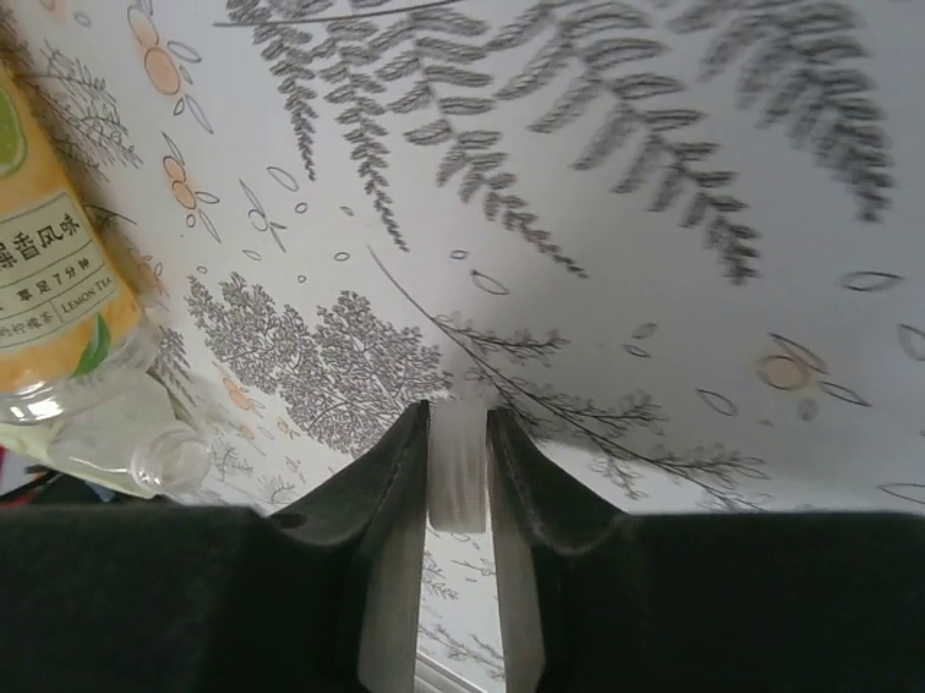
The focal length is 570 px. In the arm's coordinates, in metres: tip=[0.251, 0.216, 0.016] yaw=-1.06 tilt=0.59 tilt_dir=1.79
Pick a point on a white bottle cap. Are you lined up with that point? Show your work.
White bottle cap: pixel (460, 465)
Going straight down, the gripper lands at: (458, 417)
Gap right in the picture ≈ 0.005 m
Gap up in the picture ≈ -0.009 m
Picture right, in the arm's axes = (cos(yaw), sin(yaw)) = (cos(-1.06), sin(-1.06)) = (0.489, -0.872)
Picture up, in the arm's axes = (-sin(yaw), cos(yaw)) = (0.872, 0.489)
Move = gap right × picture right + gap up × picture up = 0.005 × (0.489, -0.872) + (-0.009) × (0.872, 0.489) = (-0.005, -0.009) m
Target = tip + move = (0.251, 0.216) + (-0.005, -0.009) = (0.246, 0.207) m
Length of the move = √((-0.005)² + (-0.009)²) = 0.010 m
Lined up (within 0.02 m)? 0.010 < 0.02, so yes
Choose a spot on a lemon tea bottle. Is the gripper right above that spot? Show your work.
Lemon tea bottle: pixel (44, 246)
Going straight down, the gripper lands at: (458, 417)
Gap right in the picture ≈ -0.138 m
Gap up in the picture ≈ 0.021 m
Picture right, in the arm's axes = (cos(yaw), sin(yaw)) = (cos(-1.06), sin(-1.06)) = (0.489, -0.872)
Picture up, in the arm's axes = (-sin(yaw), cos(yaw)) = (0.872, 0.489)
Move = gap right × picture right + gap up × picture up = -0.138 × (0.489, -0.872) + 0.021 × (0.872, 0.489) = (-0.049, 0.131) m
Target = tip + move = (0.251, 0.216) + (-0.049, 0.131) = (0.202, 0.347) m
Length of the move = √((-0.049)² + 0.131²) = 0.140 m
Lined up (within 0.02 m)? 0.140 ≥ 0.02, so no
